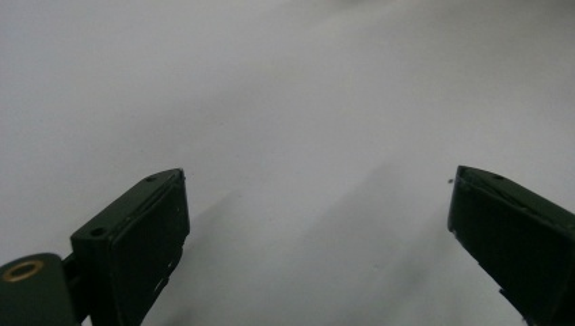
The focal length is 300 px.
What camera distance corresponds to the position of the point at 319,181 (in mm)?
126

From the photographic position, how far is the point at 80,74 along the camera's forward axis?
0.146 meters

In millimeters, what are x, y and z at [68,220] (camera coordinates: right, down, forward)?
(-84, 22, 111)

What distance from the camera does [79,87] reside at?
142 mm

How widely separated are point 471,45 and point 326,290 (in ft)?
0.540

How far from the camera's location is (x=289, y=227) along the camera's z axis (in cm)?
11.5

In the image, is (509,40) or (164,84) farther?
(509,40)

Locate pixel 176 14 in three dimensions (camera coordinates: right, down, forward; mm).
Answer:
(-65, -87, 172)

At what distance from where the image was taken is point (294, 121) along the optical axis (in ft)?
0.459

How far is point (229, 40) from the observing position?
16.4 cm

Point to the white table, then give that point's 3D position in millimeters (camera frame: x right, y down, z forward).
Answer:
[285, 102], at (-1, -30, 145)

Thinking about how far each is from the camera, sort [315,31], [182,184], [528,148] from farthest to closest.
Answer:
[315,31] > [528,148] > [182,184]

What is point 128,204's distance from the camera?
66 millimetres

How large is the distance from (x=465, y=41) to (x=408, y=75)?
0.167 feet

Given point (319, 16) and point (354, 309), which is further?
point (319, 16)

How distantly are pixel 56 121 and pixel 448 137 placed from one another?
0.597 ft

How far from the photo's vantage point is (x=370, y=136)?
138 millimetres

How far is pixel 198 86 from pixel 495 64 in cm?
16.5
